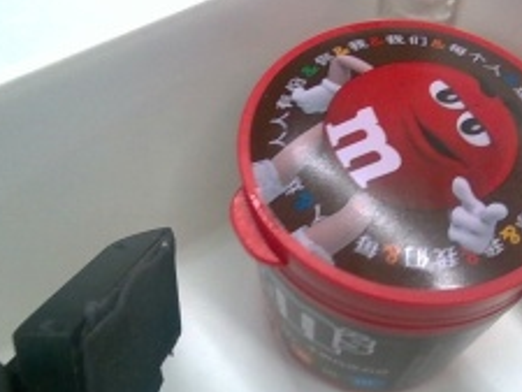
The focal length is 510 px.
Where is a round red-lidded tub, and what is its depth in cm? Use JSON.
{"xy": [407, 202], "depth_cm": 8.4}
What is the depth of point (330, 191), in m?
0.085
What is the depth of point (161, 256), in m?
0.086
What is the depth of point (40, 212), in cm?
11.5
